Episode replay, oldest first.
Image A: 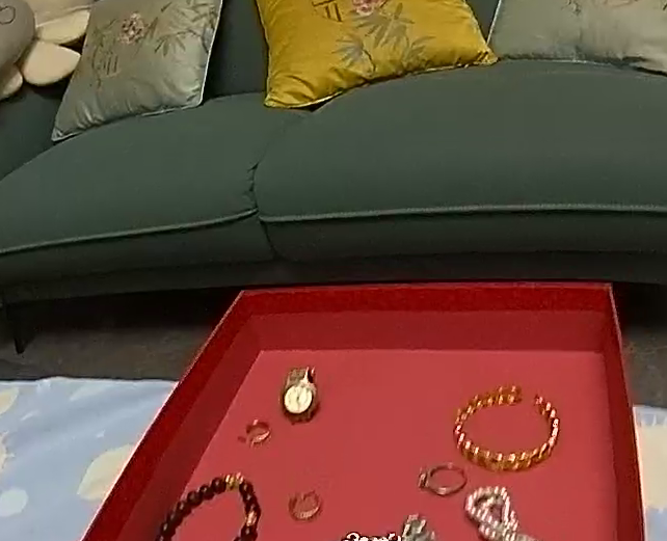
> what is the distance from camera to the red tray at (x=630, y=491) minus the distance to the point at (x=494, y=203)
approximately -57.0 centimeters
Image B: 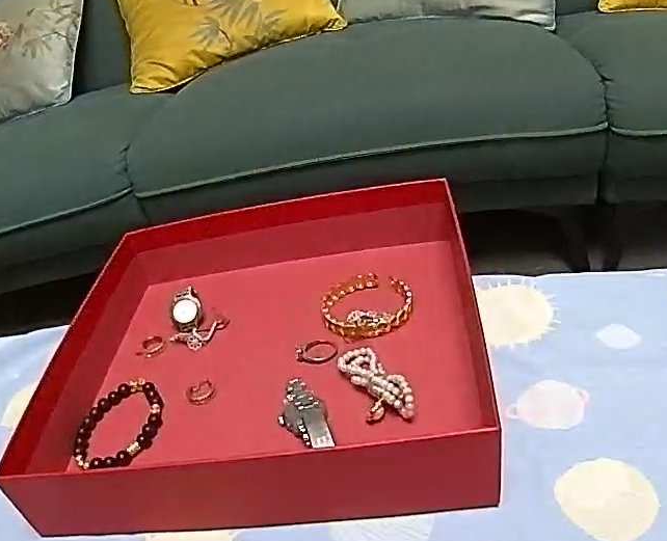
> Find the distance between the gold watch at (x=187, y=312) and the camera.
approximately 42.4 centimeters
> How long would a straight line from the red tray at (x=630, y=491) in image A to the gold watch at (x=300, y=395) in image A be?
approximately 20.1 centimeters
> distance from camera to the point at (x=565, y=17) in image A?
approximately 104.5 centimeters
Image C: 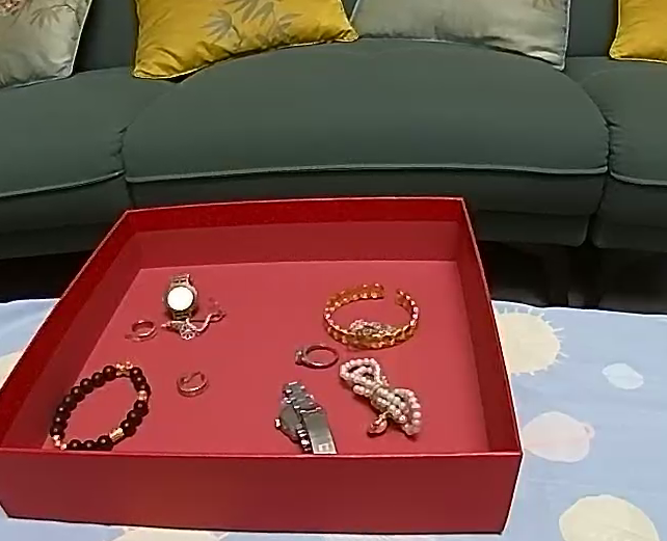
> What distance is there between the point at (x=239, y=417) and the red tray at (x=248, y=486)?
approximately 8.5 centimeters
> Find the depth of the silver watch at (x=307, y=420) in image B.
approximately 30.5 centimeters
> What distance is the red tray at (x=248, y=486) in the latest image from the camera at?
approximately 24.1 centimeters
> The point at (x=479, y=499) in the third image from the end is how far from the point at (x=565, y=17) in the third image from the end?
approximately 101.2 centimeters
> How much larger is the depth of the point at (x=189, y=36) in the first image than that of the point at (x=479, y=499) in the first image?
approximately 98.8 centimeters
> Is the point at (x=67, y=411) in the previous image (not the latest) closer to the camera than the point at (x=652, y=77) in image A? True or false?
true
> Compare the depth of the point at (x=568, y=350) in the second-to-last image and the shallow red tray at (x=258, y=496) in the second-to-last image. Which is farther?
the point at (x=568, y=350) in the second-to-last image
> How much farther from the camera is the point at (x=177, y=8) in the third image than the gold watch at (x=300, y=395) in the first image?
79.7 centimeters
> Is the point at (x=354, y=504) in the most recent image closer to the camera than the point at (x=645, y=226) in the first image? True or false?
true
